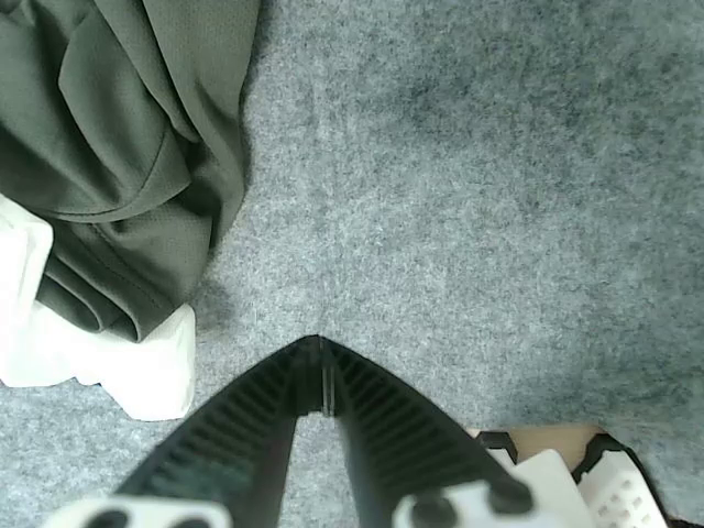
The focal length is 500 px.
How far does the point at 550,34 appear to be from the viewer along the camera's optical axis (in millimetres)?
185

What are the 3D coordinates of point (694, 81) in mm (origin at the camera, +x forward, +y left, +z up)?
(187, -130, 69)

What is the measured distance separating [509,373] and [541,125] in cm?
10.8

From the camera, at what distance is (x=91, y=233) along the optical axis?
187mm

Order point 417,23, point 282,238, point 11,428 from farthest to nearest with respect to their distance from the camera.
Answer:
1. point 11,428
2. point 282,238
3. point 417,23

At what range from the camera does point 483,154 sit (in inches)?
7.85

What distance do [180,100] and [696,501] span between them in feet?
0.96

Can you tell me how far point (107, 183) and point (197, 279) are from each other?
0.175 ft

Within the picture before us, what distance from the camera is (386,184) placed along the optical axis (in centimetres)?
20.4

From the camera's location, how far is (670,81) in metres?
0.19

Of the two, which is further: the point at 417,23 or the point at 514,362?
the point at 514,362

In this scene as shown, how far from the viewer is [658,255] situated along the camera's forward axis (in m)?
0.21

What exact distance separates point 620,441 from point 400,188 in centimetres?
15.9

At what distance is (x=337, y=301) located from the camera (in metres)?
0.22

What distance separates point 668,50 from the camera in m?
0.18

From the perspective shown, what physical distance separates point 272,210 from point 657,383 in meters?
0.18

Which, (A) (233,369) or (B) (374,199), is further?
(A) (233,369)

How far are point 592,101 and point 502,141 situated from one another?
3.6cm

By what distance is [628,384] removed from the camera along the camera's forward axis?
0.727 ft

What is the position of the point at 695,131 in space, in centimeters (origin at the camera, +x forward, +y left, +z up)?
(19.3, -13.5, 5.2)

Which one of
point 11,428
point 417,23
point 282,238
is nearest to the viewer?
point 417,23

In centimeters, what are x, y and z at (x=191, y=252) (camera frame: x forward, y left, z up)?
(19.9, 6.3, 0.5)

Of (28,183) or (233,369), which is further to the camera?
(233,369)
